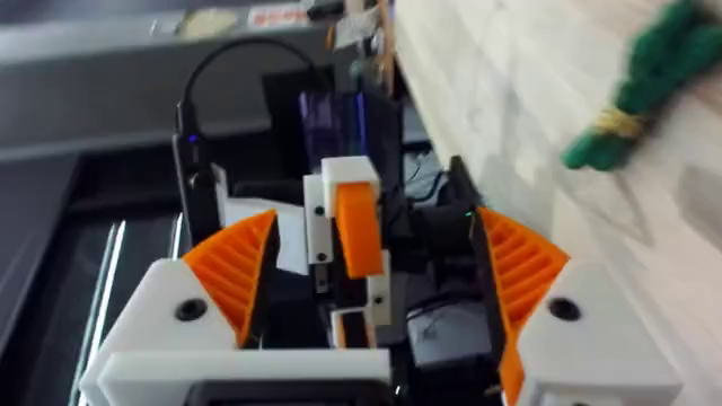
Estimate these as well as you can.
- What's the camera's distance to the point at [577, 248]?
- 29.9 cm
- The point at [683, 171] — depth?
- 20.1 cm
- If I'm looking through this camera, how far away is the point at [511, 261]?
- 18.5 cm
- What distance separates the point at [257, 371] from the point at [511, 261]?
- 12.7 cm
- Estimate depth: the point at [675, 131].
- 20.2 cm
